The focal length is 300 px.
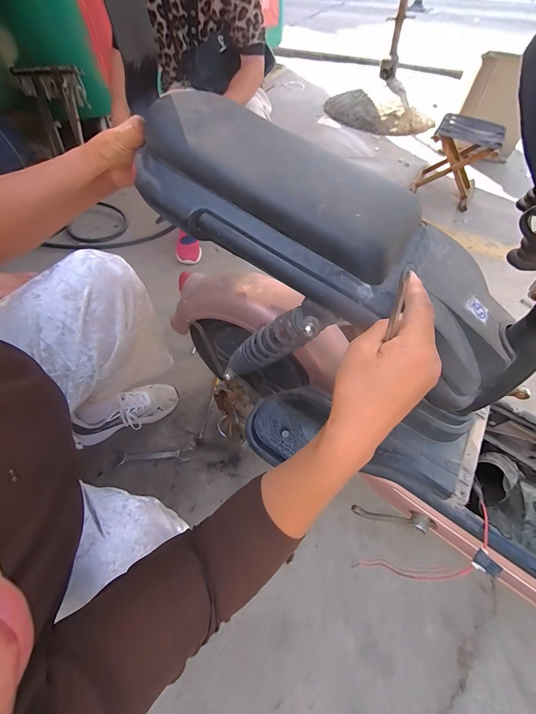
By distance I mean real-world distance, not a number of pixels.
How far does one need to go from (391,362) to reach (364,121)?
7.623 feet

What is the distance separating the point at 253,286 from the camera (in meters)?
0.47

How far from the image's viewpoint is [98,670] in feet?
0.70

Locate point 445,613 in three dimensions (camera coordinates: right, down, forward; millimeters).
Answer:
(355, 513, 593)

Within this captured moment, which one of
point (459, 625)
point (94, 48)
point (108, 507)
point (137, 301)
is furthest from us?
point (94, 48)

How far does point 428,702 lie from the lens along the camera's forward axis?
531 mm

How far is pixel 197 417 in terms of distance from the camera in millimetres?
804

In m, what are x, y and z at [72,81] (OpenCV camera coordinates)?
(-0.860, -1.211, 1.305)

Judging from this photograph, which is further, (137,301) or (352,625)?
(352,625)

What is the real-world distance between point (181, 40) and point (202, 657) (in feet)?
5.12

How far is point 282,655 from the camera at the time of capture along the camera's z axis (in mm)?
564

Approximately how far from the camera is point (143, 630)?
23.8cm

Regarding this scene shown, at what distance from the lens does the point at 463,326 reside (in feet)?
0.98

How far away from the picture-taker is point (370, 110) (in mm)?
1884

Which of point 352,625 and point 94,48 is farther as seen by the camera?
point 94,48

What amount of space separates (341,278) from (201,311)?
0.32 meters

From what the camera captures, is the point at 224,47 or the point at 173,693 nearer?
the point at 173,693

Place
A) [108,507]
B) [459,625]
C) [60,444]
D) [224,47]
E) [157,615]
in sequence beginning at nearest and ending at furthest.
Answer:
[157,615] < [60,444] < [108,507] < [459,625] < [224,47]

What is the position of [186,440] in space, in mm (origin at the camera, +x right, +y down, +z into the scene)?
(-212, 217, 774)

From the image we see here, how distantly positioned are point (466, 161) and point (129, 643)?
1.85 metres

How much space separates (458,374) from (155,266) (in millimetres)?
1064

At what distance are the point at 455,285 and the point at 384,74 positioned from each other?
2446 mm

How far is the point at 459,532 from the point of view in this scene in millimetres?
428
